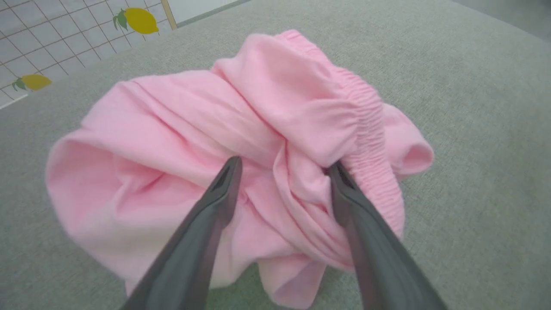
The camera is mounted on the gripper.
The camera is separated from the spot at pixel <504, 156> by 6.9 inches.
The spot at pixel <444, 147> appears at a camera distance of 6.8 inches.
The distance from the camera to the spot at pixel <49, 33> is 20.5 inches.
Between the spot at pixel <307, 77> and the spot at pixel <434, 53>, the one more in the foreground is the spot at pixel <307, 77>.
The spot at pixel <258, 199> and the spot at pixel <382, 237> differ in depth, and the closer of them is the spot at pixel <382, 237>.
